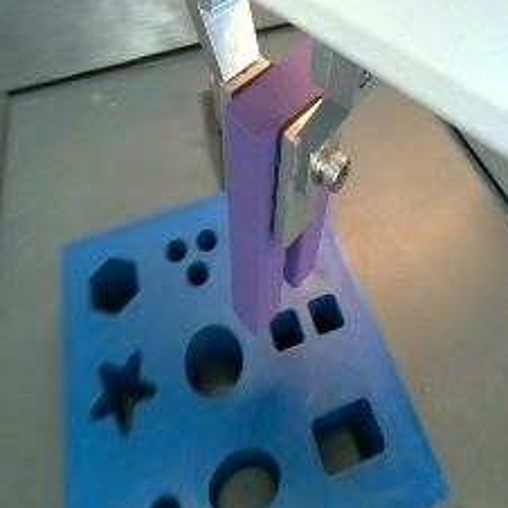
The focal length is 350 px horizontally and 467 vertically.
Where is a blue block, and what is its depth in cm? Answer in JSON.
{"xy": [149, 313], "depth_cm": 27.0}
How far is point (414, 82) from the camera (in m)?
0.07
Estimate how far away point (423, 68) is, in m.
0.07
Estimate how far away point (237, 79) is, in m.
0.13
